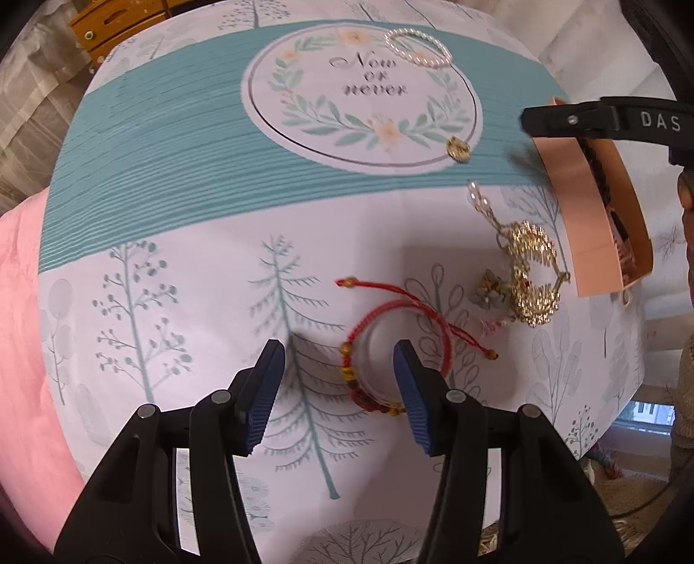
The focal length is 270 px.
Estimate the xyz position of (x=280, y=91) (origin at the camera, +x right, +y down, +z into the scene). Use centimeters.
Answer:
(-4.5, -13.7, 16.4)

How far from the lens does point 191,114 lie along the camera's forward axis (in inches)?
6.12

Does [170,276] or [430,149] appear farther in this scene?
[430,149]

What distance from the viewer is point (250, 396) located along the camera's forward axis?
7.7 centimetres

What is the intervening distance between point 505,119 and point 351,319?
226 mm

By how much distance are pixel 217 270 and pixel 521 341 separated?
0.649 ft

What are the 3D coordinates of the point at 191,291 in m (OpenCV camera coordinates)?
(-0.085, 0.011, 0.135)

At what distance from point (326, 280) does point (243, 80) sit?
0.579 ft

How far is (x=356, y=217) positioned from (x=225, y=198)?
80 millimetres

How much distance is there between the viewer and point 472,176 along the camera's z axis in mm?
164

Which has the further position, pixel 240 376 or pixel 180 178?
pixel 180 178

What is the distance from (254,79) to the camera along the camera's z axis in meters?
0.165

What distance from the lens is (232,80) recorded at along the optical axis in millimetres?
164

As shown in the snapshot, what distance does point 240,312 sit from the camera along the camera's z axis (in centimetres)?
13.6

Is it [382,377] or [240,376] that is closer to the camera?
[240,376]

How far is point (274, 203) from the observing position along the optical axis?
0.148 m

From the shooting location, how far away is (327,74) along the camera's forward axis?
17.1cm

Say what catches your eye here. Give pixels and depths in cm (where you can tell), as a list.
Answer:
- small gold pendant (458, 149): 16.4 cm
- printed cloth (182, 225): 14.1 cm
- peach box (594, 217)
- gold leaf-shaped ornament (533, 273): 15.5 cm
- pearl bracelet (417, 47)
- red cord bracelet (390, 342)
